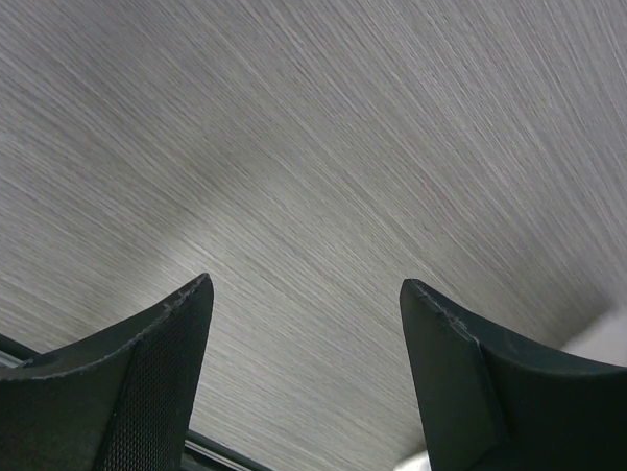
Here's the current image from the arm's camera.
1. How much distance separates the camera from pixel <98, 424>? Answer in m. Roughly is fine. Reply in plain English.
Pixel <98, 424> has a depth from the camera of 0.07 m.
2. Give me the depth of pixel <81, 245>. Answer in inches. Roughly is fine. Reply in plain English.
The z-distance from the camera to pixel <81, 245> is 10 in.
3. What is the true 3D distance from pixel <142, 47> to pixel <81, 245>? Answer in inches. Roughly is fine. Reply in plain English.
A string stretched from pixel <142, 47> to pixel <81, 245> would measure 5 in.
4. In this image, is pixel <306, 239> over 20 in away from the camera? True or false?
False
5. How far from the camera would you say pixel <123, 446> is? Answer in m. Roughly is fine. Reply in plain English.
From the lens, pixel <123, 446> is about 0.08 m away.
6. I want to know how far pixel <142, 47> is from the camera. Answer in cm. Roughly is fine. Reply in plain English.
Along the camera's viewing axis, pixel <142, 47> is 24 cm out.
